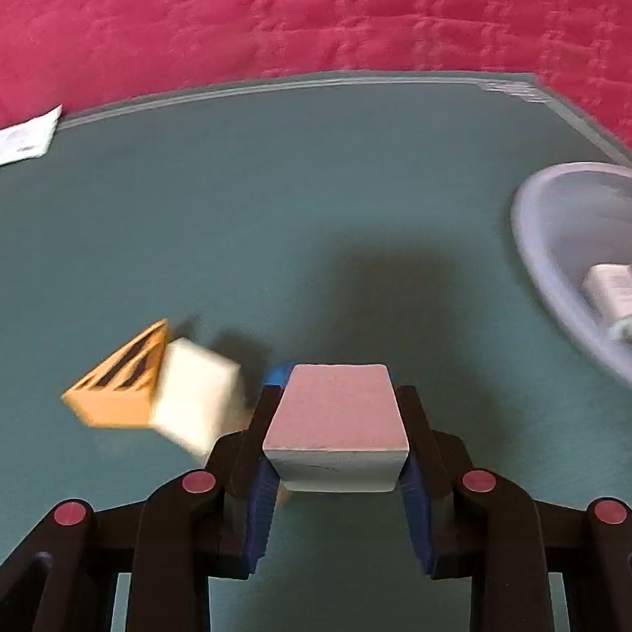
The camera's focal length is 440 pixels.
In this image, is the pale pink rectangular block at (x=338, y=425) narrower than 5.8 cm?
(a) No (b) Yes
=> (b)
The pale pink rectangular block at (x=338, y=425) is how far from the camera?
(a) 5.6 cm (b) 9.7 cm (c) 16.9 cm
=> (b)
